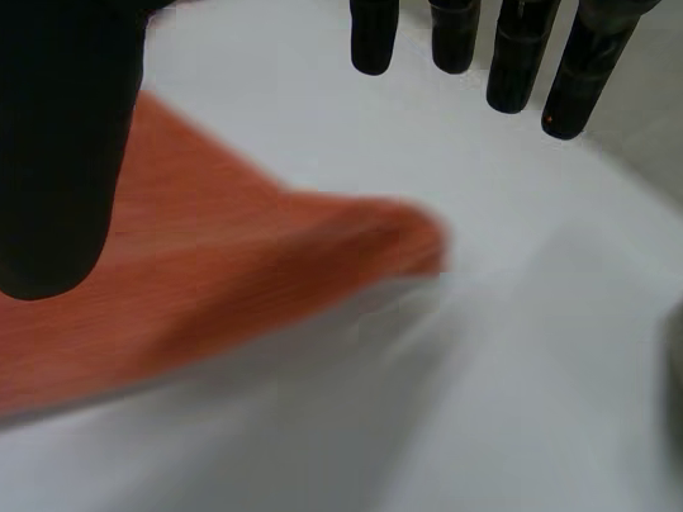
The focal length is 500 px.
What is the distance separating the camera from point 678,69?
0.54m

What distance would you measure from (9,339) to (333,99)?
295 millimetres

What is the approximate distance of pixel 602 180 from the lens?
20.79 inches

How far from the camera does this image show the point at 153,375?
7.27 inches

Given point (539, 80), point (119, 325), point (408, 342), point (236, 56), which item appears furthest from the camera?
point (539, 80)

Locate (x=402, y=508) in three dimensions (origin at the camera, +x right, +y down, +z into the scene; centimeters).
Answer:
(2.3, 9.4, 18.5)

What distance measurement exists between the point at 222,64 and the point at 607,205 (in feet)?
1.23

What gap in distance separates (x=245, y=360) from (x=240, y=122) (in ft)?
0.59

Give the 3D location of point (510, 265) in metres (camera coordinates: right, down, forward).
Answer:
(0.112, 0.006, 0.330)

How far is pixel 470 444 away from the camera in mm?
217

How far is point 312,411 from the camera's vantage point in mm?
199

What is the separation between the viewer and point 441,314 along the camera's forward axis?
0.882 ft

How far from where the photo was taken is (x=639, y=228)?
0.47m

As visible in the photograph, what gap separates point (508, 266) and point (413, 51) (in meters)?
0.35

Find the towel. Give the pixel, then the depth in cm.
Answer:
(143, 278), 21.3 cm

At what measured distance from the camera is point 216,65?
0.37 meters

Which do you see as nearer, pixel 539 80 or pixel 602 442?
pixel 602 442

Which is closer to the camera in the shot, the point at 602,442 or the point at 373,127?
the point at 602,442
